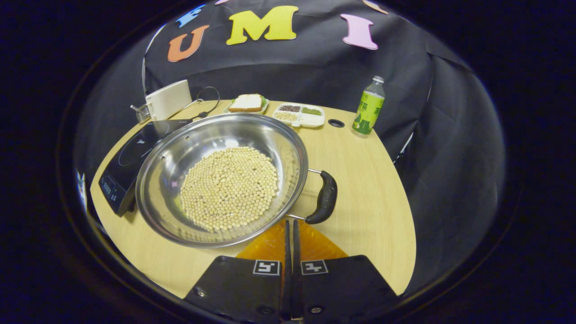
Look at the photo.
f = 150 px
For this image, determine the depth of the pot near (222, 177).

Approximately 22.4 centimetres.

